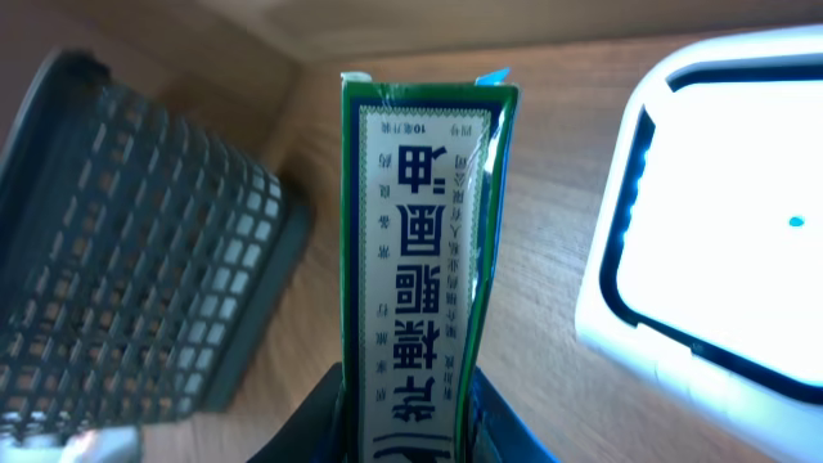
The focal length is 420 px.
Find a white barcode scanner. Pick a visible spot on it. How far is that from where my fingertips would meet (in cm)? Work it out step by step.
Where the fingertips would meet: at (406, 383), depth ~ 9.5 cm
White barcode scanner: at (720, 245), depth ~ 11.7 cm
Forward = object depth - fingertip depth = 11.7 - 9.5 = 2.2 cm
Right of the fingertips ~ 8.9 cm
Down from the fingertips ~ -3.1 cm
Distance = sqrt(forward**2 + right**2 + down**2) = sqrt(2.2**2 + 8.9**2 + (-3.1)**2) = 9.7 cm
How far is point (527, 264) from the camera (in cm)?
25.6
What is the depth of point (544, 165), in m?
0.268
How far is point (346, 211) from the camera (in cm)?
7.1
